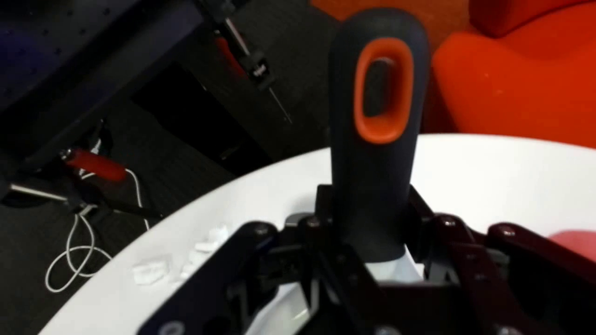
Let me check the distance from point [9, 244] to point [577, 90]. I need it in centimeters.
about 176.1 cm

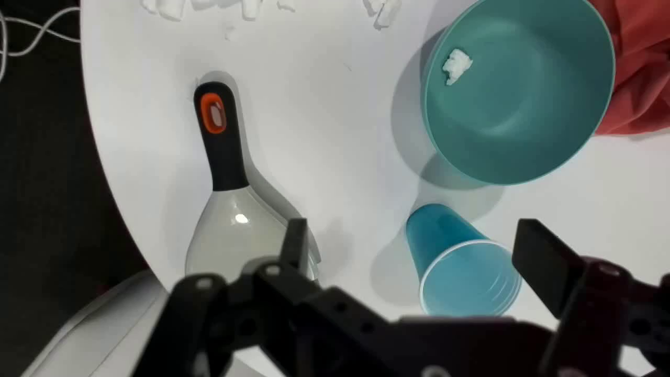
Let me check the distance from point [199, 192] to point [550, 268]. I need it in centimeters.
about 35.6 cm

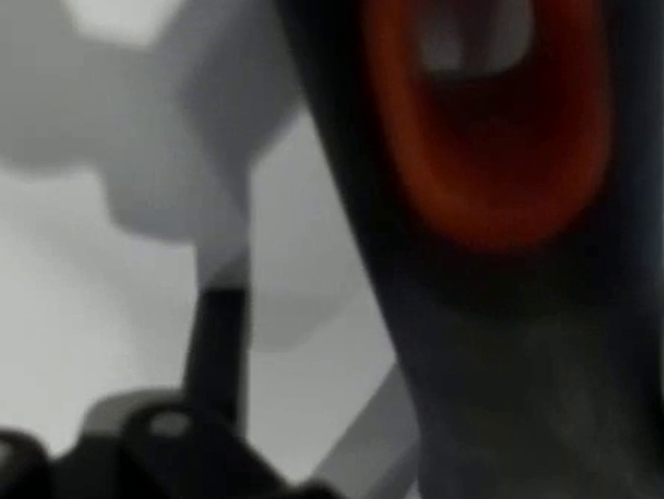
Let me check the distance from point [264, 23] to point [606, 396]. I need it in centimeters.
about 6.1 cm

